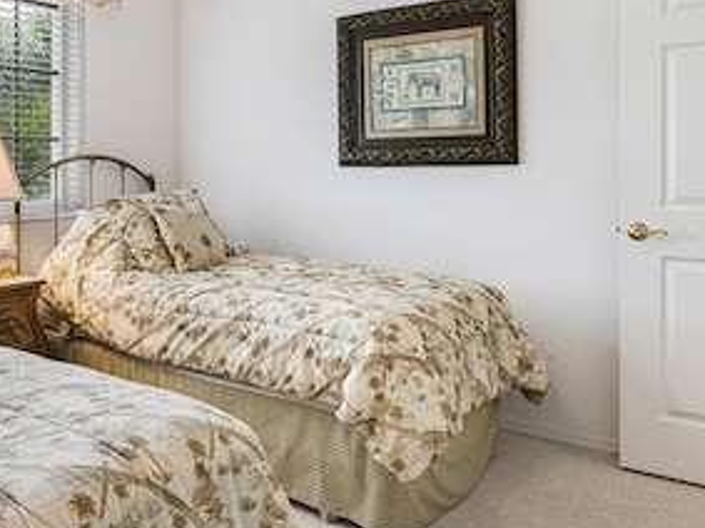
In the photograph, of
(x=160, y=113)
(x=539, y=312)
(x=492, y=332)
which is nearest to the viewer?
(x=492, y=332)

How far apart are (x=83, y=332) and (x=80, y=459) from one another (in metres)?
2.08

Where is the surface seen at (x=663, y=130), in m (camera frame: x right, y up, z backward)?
(1.18, 0.55, -3.17)

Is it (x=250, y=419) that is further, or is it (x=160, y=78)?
(x=160, y=78)

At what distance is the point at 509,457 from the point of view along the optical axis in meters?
3.44

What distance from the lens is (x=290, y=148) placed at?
4.11 metres

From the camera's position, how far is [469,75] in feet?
11.8

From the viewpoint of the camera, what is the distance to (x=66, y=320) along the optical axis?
3.22m

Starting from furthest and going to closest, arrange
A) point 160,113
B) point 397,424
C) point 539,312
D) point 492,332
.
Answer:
point 160,113 > point 539,312 > point 492,332 > point 397,424

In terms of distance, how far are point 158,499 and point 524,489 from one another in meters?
2.05

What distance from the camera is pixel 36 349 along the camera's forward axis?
3017 mm

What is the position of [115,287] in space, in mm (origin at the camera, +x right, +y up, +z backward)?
(-1035, -108, -3074)

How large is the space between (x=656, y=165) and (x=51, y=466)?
2.70 metres

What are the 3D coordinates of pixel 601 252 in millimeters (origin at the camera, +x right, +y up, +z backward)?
(1028, 72, -3482)

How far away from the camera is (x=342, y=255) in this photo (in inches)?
159

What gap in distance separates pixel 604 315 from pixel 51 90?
9.46 ft

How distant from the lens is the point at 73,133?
3.73 meters

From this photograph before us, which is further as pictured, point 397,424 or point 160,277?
point 160,277

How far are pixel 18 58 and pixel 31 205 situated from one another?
775 mm

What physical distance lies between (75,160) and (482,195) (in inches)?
81.4

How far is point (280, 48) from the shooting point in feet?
13.3

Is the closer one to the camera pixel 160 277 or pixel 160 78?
pixel 160 277

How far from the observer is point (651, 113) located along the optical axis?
318cm
